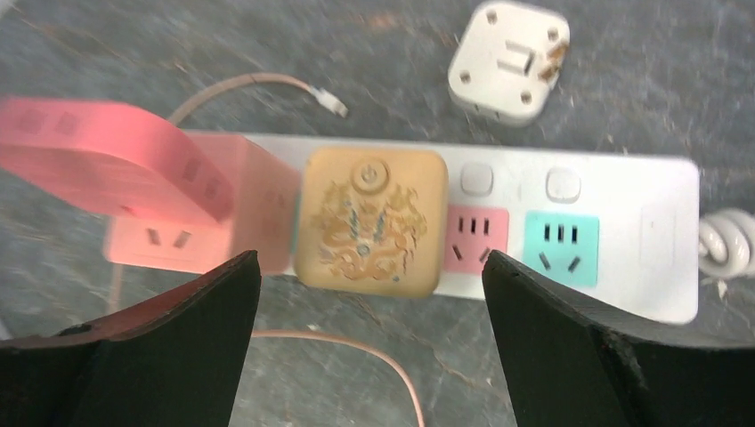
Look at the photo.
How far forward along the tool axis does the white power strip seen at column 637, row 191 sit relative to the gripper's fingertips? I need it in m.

It's 0.042m.

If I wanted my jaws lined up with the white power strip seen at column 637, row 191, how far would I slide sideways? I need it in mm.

Looks like 127mm to the right.

